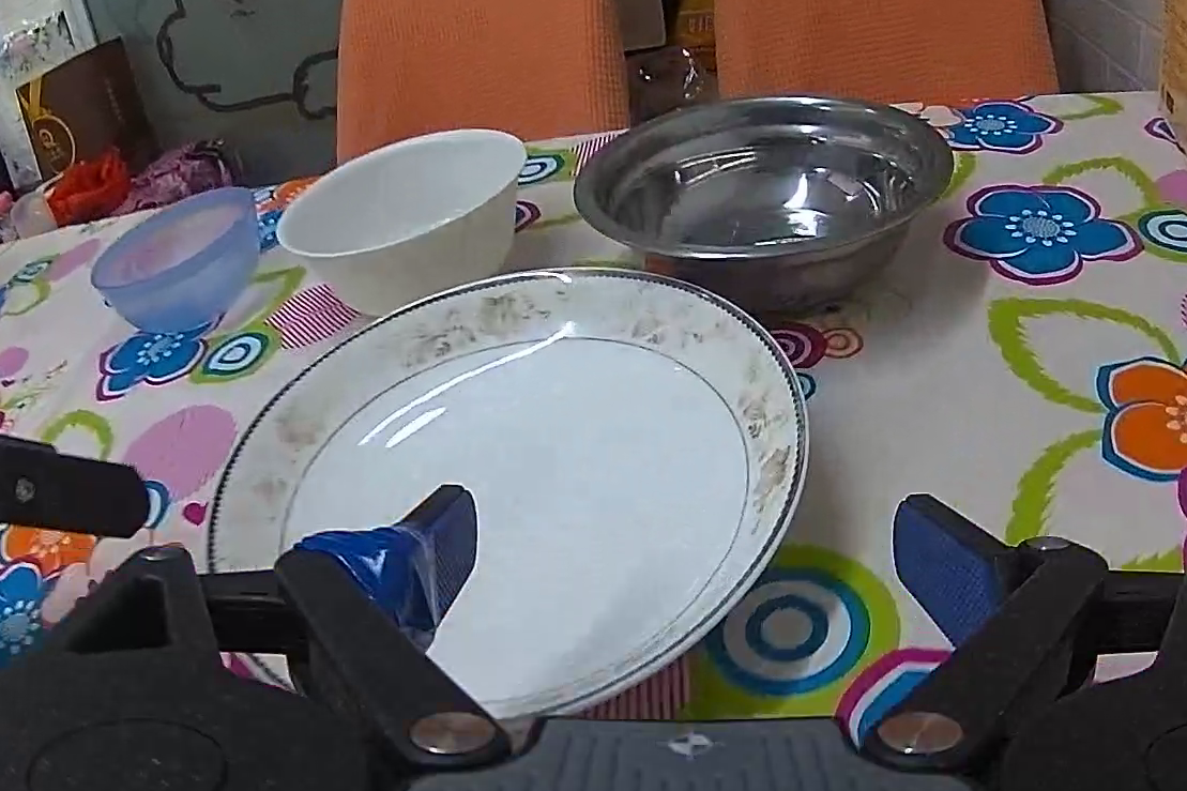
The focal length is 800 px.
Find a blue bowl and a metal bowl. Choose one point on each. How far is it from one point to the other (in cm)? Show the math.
Blue bowl: at (179, 270), depth ≈ 30.8 cm
Metal bowl: at (767, 202), depth ≈ 32.9 cm
Offset across the image ≈ 26.5 cm
Depth offset = 32.9 - 30.8 = 2.1 cm
Total distance = √(offset across the image² + depth offset²) = √(26.5² + 2.1²) = 26.6 cm
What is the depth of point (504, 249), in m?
0.328
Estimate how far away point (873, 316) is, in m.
0.282
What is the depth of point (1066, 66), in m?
1.050
